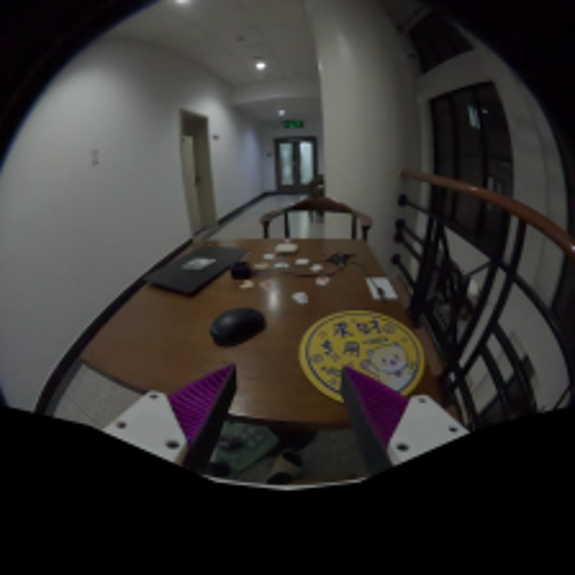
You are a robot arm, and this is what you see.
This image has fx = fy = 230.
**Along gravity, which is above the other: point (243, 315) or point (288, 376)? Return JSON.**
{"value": "point (243, 315)"}

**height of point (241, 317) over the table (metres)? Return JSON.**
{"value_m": 0.03}

